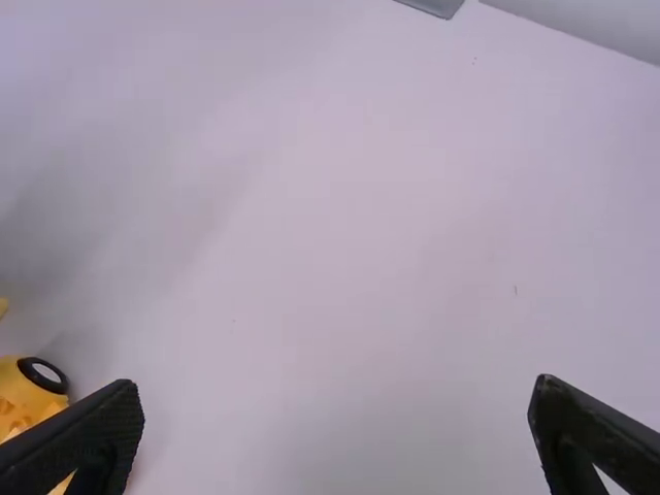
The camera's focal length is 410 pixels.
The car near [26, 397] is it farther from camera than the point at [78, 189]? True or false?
False.

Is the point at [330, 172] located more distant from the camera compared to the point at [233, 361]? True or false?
True.

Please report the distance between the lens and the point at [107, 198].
10.6 inches.

